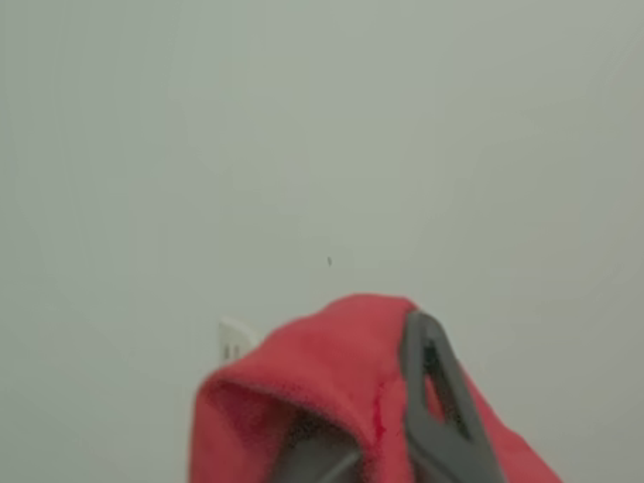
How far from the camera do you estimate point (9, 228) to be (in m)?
0.654

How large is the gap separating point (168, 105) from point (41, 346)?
25.3 cm

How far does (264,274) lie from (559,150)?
304 mm

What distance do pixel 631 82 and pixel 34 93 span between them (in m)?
0.546

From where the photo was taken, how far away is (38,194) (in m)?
0.652

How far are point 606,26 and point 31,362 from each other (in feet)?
2.042

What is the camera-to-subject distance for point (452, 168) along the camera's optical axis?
648 millimetres

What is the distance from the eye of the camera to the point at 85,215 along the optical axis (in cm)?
65.4

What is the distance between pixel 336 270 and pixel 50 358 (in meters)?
0.278

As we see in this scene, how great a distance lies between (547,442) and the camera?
67.0 centimetres

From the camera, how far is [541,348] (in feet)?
2.177

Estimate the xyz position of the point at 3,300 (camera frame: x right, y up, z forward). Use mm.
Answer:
(-292, -55, 659)

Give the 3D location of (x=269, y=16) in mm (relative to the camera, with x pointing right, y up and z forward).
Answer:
(-47, 200, 637)

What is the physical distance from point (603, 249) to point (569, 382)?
13.8cm

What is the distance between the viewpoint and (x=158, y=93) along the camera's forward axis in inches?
25.36

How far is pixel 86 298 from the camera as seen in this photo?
0.659 m

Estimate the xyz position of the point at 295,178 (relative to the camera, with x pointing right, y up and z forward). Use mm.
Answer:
(-25, 58, 650)

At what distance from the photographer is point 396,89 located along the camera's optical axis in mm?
642
